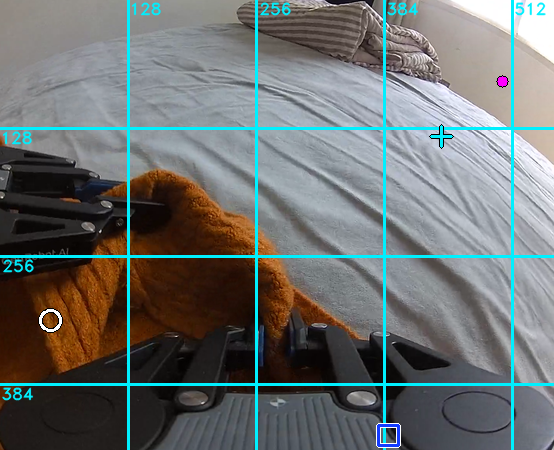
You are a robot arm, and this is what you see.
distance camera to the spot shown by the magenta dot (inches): 49
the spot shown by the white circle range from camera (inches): 3
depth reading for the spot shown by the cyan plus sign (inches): 17
